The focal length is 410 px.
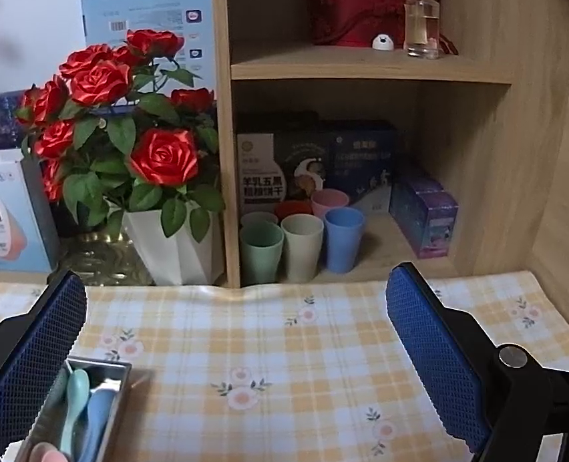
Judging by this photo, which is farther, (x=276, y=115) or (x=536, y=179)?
(x=276, y=115)

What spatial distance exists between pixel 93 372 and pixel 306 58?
49.7 cm

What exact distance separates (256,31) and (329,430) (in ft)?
2.34

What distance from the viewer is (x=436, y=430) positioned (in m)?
0.43

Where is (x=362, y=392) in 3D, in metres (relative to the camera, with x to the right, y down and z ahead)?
(0.102, 0.206, 0.489)

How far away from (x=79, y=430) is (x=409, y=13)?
0.71 m

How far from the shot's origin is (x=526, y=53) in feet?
1.60

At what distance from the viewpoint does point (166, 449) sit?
0.41m

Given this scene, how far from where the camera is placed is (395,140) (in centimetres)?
84.5

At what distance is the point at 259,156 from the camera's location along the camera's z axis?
74.7cm

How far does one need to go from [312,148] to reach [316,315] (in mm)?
312

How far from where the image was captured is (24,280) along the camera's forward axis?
0.67 metres

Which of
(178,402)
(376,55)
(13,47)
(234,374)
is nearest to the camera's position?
(178,402)

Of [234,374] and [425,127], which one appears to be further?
[425,127]

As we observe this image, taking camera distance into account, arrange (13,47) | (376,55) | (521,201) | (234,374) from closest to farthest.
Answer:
(234,374) → (376,55) → (521,201) → (13,47)

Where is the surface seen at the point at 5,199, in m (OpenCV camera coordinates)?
(-0.493, -0.041, 0.611)

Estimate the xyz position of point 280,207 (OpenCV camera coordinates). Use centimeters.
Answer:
(-0.8, -4.3, 77.7)

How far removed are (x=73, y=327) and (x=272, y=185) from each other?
69.3cm

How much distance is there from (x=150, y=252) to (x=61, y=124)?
246 millimetres

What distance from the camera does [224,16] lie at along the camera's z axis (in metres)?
0.43

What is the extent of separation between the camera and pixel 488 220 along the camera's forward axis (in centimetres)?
62.9

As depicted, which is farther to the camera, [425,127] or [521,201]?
[425,127]

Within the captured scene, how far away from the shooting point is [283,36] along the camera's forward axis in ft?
2.51
